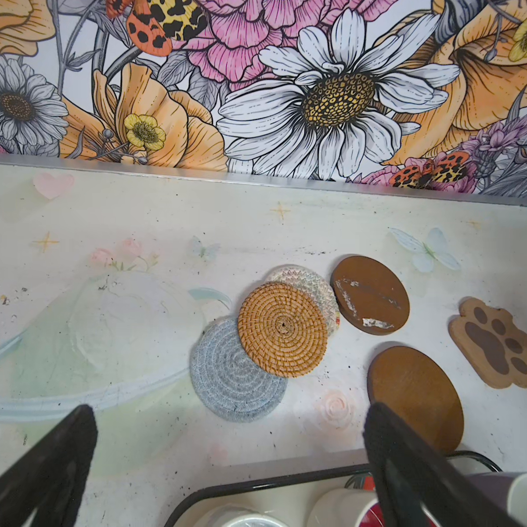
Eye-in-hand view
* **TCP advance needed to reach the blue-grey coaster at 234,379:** 6.6 in
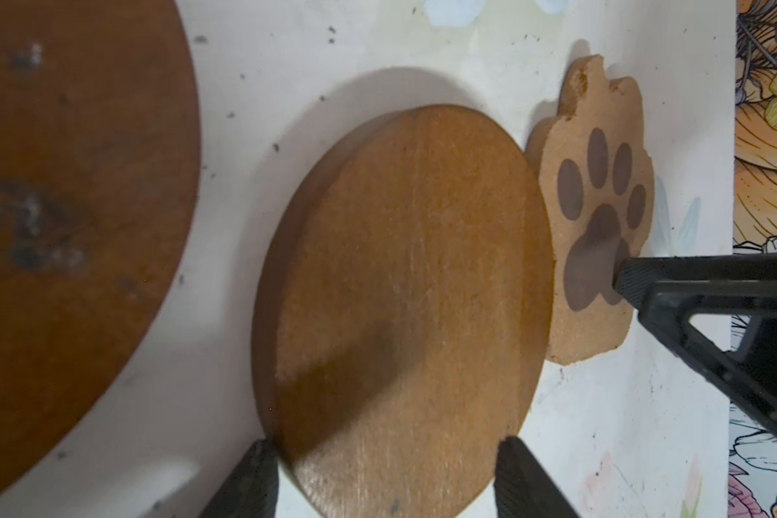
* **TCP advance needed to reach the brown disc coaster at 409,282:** 1.2 in
